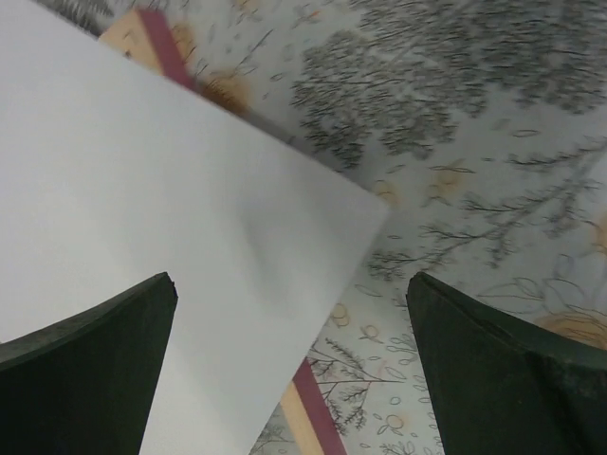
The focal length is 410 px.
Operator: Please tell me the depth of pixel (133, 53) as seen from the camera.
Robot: Along the camera's viewing axis, pixel (133, 53) is 20.7cm out.
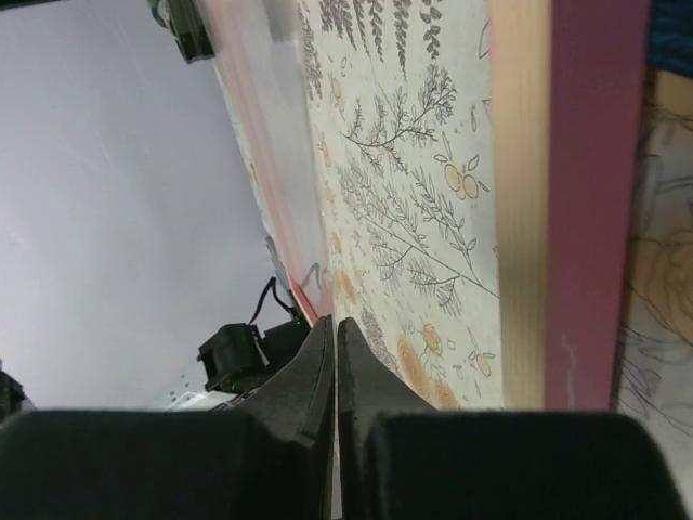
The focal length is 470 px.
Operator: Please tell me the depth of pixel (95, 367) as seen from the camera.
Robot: Along the camera's viewing axis, pixel (95, 367) is 89.2cm out.
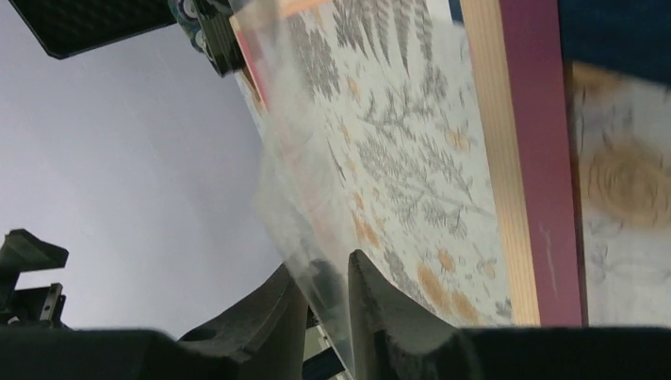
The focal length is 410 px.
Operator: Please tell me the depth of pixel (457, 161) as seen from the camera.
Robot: Along the camera's viewing axis, pixel (457, 161) is 20.5cm out.
